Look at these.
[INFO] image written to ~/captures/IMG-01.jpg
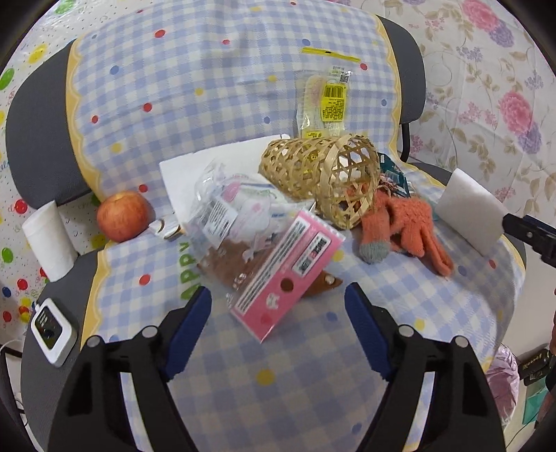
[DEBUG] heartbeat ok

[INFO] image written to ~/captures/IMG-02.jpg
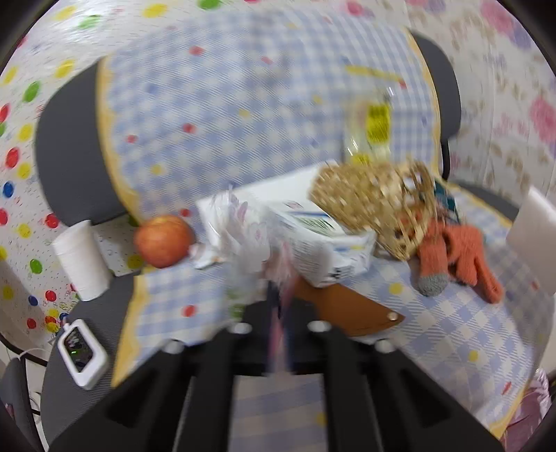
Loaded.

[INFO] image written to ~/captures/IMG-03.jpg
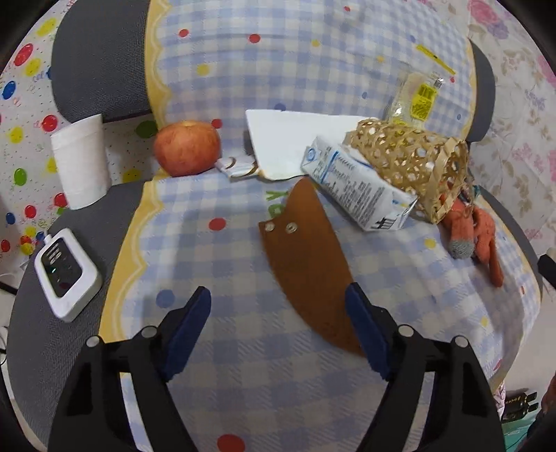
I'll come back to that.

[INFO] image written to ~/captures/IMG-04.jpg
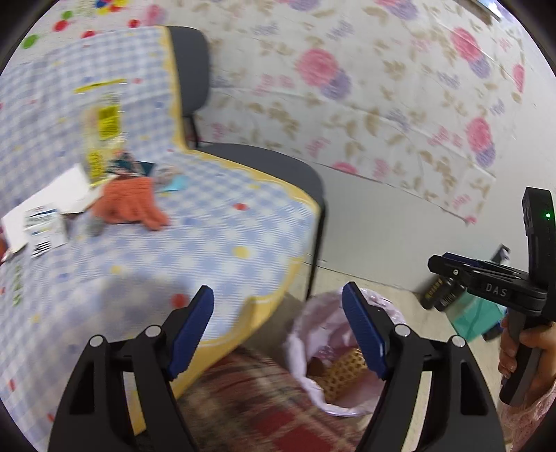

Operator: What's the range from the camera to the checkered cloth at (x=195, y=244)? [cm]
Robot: 21.7cm.
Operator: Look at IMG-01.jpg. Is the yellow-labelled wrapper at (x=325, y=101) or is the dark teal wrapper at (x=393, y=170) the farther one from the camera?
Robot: The yellow-labelled wrapper.
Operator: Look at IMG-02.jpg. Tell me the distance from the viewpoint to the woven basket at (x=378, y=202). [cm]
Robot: 16.3cm.
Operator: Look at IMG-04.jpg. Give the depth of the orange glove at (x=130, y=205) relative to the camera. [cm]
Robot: 21.2cm.
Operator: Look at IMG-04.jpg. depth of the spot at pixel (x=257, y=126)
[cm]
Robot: 56.4cm.
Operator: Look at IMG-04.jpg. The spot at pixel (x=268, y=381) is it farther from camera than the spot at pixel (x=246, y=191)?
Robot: Nope.
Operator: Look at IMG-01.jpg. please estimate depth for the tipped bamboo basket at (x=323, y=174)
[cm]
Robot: 17.5cm.
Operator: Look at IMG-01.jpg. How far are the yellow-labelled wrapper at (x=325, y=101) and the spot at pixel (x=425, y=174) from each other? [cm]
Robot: 24.0cm.
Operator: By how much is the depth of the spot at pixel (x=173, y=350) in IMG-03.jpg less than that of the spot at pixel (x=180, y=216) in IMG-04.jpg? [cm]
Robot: 18.5cm.
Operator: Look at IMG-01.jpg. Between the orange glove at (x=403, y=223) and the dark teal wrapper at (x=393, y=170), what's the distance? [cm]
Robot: 8.1cm.
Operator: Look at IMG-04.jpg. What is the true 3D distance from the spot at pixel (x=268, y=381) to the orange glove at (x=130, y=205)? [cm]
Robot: 24.2cm.
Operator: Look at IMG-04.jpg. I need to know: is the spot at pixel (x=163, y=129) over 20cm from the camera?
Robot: Yep.
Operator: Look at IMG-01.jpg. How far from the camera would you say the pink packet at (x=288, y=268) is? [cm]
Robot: 13.5cm.
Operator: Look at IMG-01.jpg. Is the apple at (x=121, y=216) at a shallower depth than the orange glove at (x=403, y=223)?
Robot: Nope.
